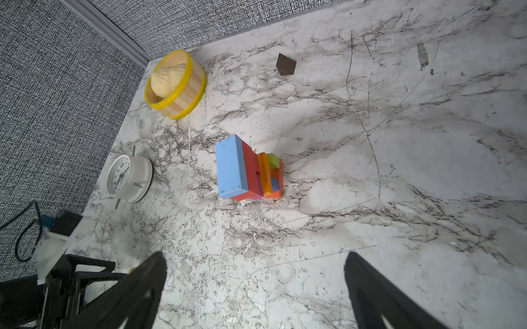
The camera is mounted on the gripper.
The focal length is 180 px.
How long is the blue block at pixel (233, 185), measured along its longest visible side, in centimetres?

6.2 centimetres

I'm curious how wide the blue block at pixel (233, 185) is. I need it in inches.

1.2 inches

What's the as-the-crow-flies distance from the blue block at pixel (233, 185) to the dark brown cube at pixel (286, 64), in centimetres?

28.0 centimetres

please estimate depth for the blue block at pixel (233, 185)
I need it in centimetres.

18.5 centimetres

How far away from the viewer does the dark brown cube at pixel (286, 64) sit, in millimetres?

364 millimetres

